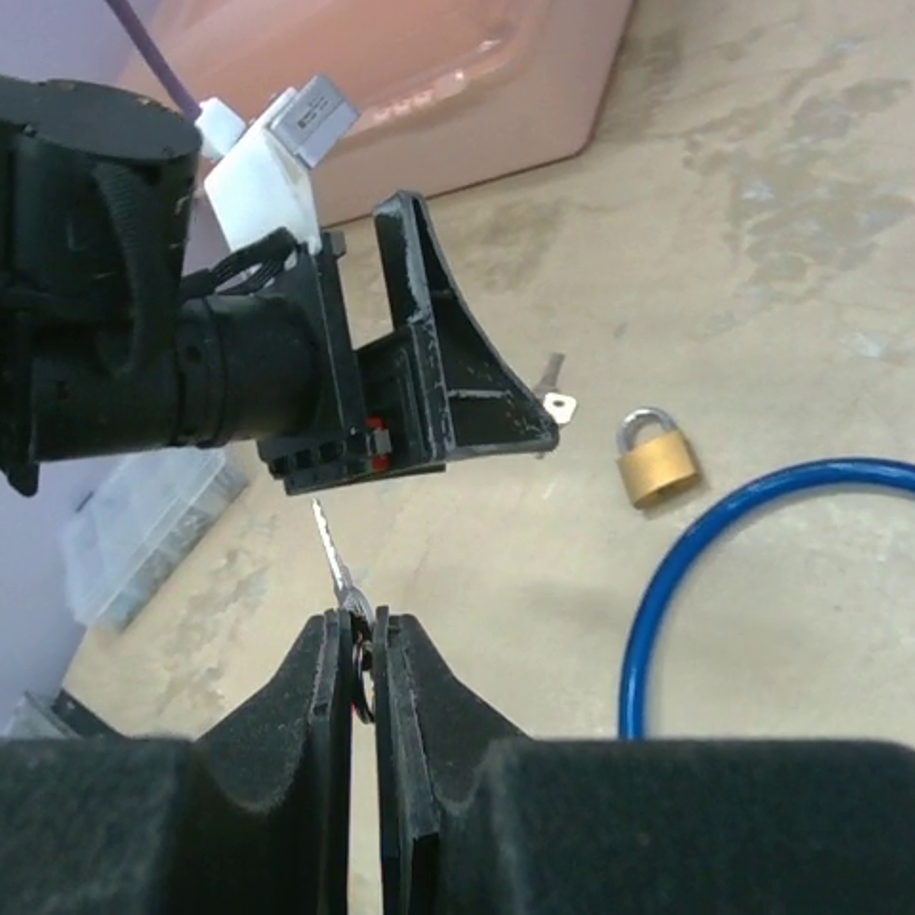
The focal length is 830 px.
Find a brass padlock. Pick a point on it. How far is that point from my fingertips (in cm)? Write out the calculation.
Where the fingertips would meet: pixel (366, 615), depth ≈ 14.8 cm
Brass padlock: pixel (656, 458), depth ≈ 43.1 cm
Forward = object depth - fingertip depth = 43.1 - 14.8 = 28.3 cm
Right of the fingertips ≈ 14.7 cm
Down from the fingertips ≈ -3.1 cm
Total distance = sqrt(forward^2 + right^2 + down^2) = sqrt(28.3^2 + 14.7^2 + (-3.1)^2) = 32.0 cm
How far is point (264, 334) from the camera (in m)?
0.301
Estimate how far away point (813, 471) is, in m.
0.375
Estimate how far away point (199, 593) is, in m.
0.688
